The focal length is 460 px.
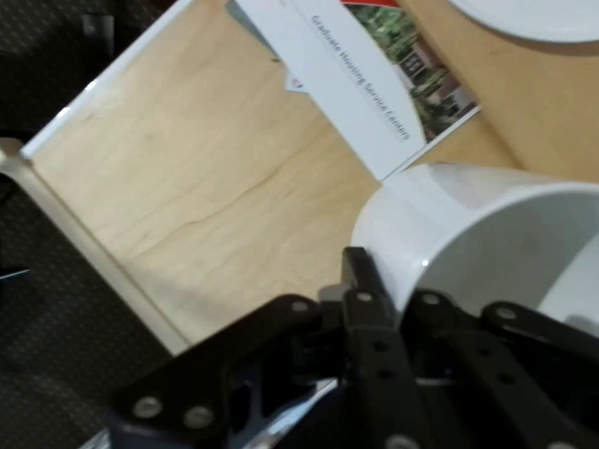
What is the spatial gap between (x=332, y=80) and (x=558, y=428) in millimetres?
341

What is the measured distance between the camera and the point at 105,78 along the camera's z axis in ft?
1.275

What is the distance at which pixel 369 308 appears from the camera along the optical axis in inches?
4.77

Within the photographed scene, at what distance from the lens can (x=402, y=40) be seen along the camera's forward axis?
370 mm

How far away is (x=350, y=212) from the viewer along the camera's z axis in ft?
1.306

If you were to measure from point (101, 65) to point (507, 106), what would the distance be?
98.7 cm

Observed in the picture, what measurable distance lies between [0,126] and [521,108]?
123.8cm

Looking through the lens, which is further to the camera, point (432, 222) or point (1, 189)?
point (1, 189)

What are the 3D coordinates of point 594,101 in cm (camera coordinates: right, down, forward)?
(22.2, -9.3, 34.9)

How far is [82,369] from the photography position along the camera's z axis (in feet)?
4.395

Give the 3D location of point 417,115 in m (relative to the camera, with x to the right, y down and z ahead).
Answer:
(0.097, -0.090, 0.380)

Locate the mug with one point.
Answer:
(409, 217)

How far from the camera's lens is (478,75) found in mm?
347

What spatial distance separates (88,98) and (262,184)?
0.545ft

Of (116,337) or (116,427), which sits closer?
(116,427)

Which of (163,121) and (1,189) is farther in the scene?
(1,189)

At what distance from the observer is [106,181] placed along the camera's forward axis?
0.403m

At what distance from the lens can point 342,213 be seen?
0.399 m
